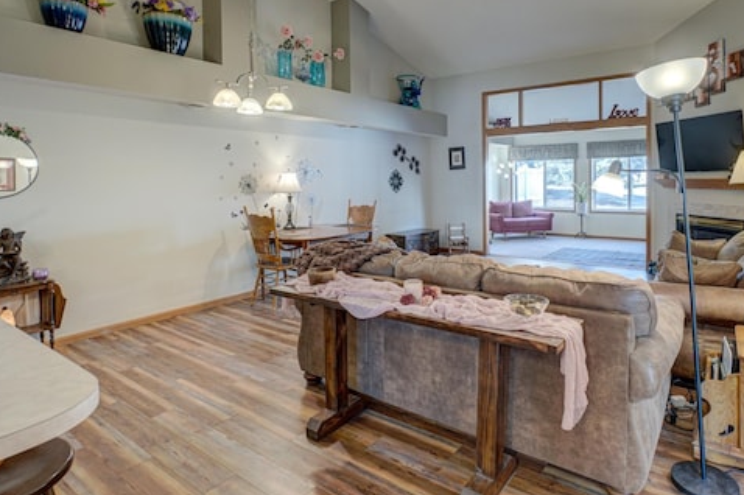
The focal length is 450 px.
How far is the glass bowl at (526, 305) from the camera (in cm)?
192.2
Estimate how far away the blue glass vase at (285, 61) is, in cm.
524.6
